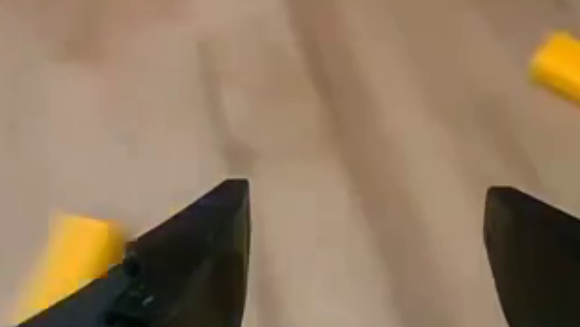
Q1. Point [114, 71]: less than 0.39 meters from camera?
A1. Yes

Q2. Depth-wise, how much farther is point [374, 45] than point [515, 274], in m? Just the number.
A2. 0.197

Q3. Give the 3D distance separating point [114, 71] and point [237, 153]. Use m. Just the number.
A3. 0.077

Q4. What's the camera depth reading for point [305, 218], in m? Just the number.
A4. 0.246

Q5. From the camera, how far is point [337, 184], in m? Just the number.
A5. 0.253

